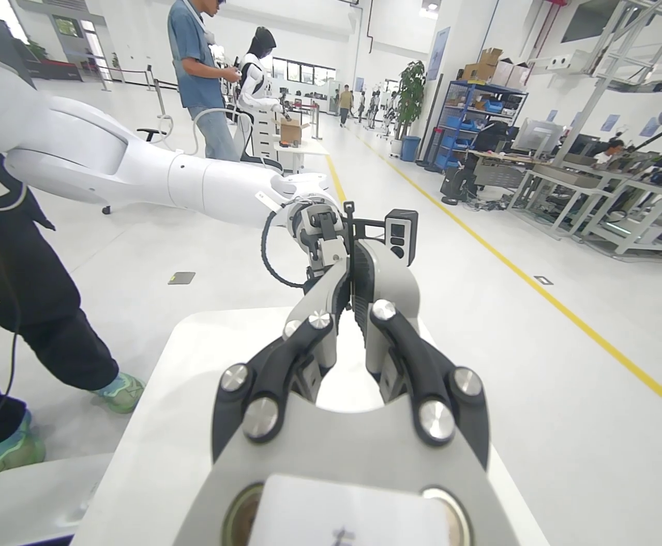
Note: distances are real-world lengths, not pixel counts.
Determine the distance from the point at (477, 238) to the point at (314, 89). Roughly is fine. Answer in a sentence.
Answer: The point at (477, 238) and the point at (314, 89) sit about 594cm from each other.
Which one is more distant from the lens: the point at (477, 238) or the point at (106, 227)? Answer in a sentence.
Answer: As for the point at (477, 238) and the point at (106, 227), the farther away is the point at (477, 238).
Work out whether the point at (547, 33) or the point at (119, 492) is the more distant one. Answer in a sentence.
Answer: Of the point at (547, 33) and the point at (119, 492), the more distant from the viewpoint is the point at (547, 33).
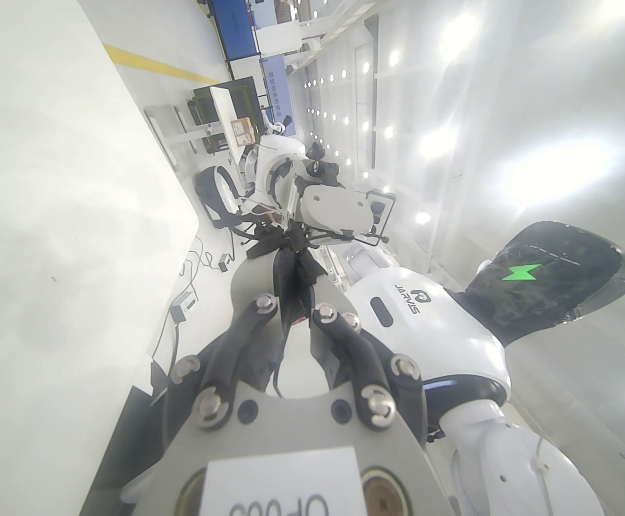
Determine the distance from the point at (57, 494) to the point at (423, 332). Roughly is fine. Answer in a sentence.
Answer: The point at (57, 494) and the point at (423, 332) sit about 54cm from each other.
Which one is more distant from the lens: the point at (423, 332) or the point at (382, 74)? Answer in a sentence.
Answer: As for the point at (423, 332) and the point at (382, 74), the farther away is the point at (382, 74).
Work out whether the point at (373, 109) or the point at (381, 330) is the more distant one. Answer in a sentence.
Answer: Of the point at (373, 109) and the point at (381, 330), the more distant from the viewpoint is the point at (373, 109).
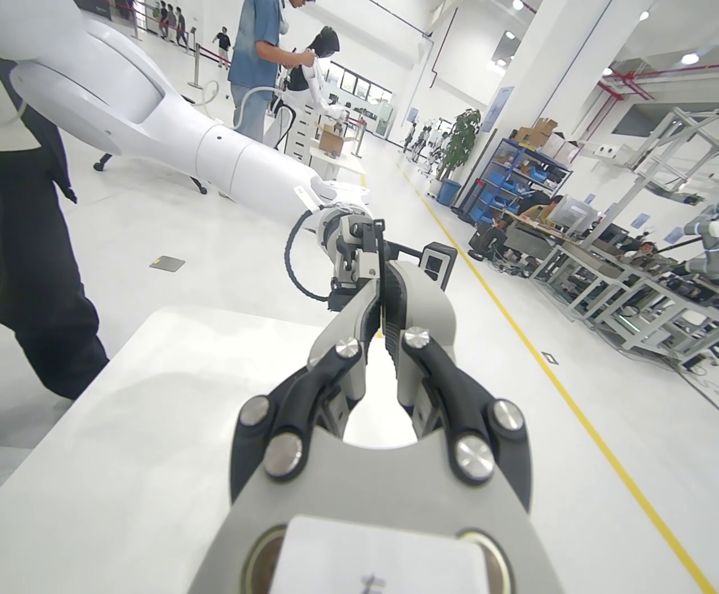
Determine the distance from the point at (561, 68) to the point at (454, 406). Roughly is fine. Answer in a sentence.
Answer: The point at (561, 68) and the point at (454, 406) sit about 581cm from each other.
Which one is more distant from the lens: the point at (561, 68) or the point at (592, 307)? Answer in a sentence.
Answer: As for the point at (561, 68) and the point at (592, 307), the farther away is the point at (561, 68).
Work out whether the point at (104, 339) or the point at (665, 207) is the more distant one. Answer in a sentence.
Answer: Of the point at (104, 339) and the point at (665, 207), the more distant from the viewpoint is the point at (665, 207).
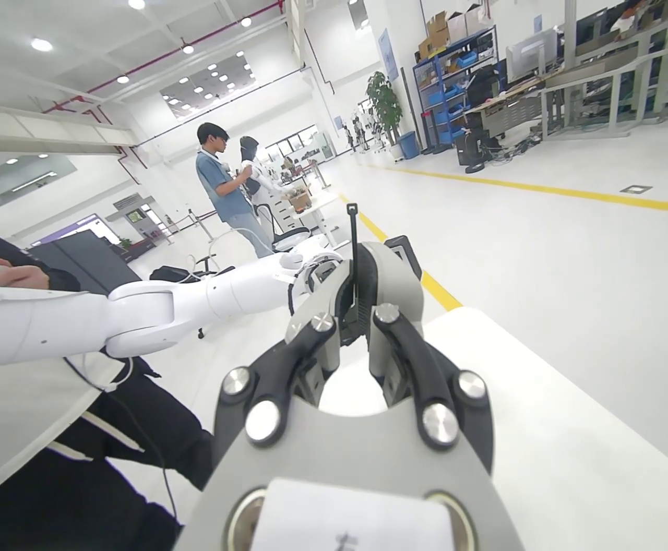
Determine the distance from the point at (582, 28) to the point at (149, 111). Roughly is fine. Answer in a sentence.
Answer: The point at (582, 28) and the point at (149, 111) sit about 817cm from each other.
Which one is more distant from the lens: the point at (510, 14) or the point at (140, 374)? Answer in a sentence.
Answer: As for the point at (510, 14) and the point at (140, 374), the farther away is the point at (510, 14).
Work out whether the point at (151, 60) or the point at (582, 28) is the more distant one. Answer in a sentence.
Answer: Of the point at (151, 60) and the point at (582, 28), the more distant from the viewpoint is the point at (151, 60).
